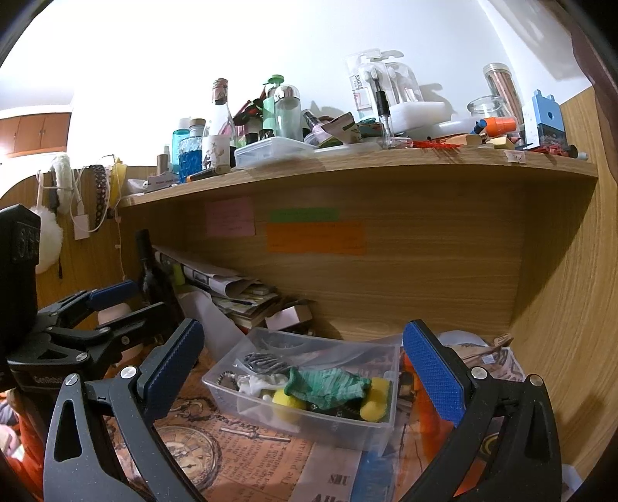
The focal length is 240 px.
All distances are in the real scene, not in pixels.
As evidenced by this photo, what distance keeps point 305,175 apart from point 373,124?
0.09m

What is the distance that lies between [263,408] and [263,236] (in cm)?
35.3

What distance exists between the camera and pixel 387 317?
0.44 m

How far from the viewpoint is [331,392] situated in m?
0.25

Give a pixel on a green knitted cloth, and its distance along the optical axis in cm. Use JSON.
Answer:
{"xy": [328, 385], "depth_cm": 26.4}

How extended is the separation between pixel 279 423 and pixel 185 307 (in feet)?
0.90

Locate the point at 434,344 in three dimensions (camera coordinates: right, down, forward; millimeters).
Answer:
(54, 37, 83)

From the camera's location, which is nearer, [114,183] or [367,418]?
[367,418]

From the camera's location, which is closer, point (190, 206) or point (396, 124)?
point (396, 124)

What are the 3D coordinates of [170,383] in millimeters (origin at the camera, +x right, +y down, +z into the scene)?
(-48, 46, 67)

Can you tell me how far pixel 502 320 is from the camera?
0.34 metres

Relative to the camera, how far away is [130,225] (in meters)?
0.43

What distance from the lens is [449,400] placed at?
6.1 cm

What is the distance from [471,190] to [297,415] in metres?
0.43

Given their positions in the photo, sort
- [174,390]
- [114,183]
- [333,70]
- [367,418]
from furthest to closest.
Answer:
[333,70] → [114,183] → [367,418] → [174,390]

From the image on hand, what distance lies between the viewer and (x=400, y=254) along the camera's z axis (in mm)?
407

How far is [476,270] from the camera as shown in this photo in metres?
0.35

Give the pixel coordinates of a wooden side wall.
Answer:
[559, 309]

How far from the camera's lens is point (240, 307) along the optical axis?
0.43 meters
